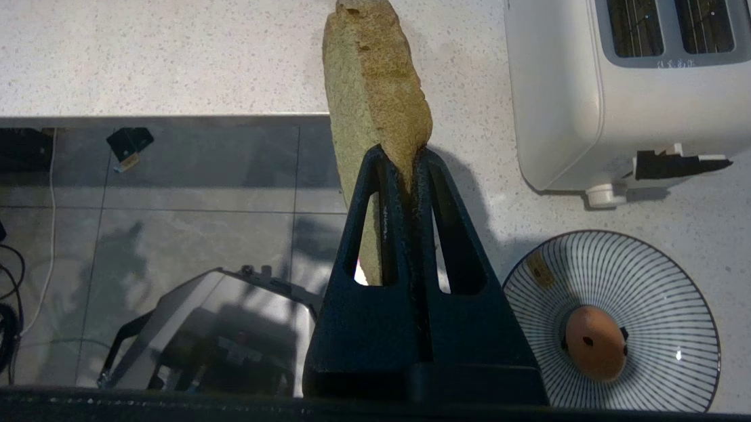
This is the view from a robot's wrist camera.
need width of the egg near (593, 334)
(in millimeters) 44 mm
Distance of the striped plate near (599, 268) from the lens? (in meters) 0.390 m
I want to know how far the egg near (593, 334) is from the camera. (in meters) 0.346 m
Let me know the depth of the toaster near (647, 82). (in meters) 0.266 m
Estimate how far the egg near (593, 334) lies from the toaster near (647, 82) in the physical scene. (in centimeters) 20.0 cm
